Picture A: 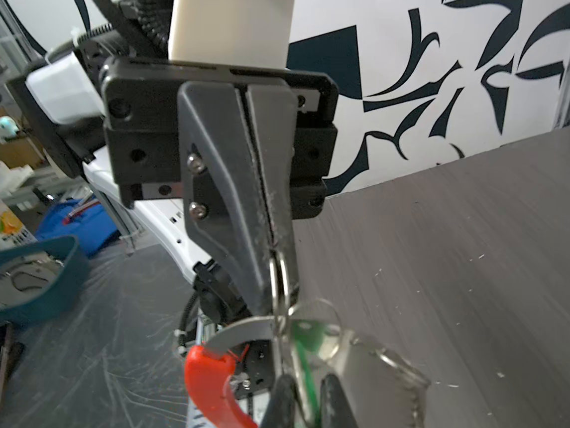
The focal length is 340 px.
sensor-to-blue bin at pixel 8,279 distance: 70.5 centimeters
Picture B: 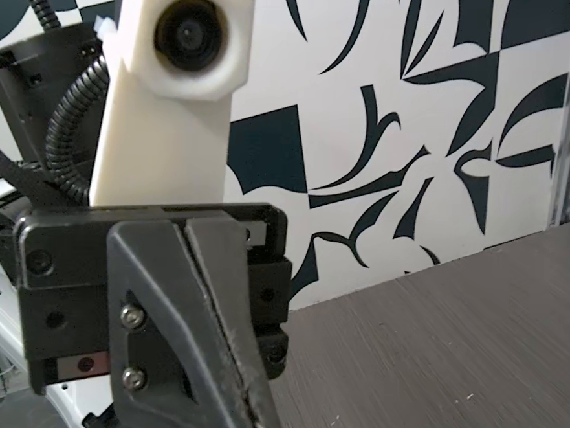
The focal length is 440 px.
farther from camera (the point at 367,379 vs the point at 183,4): the point at 367,379
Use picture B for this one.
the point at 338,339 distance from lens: 63.8 centimeters
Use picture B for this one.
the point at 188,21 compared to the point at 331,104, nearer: the point at 188,21
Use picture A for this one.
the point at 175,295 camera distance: 61.7 centimeters
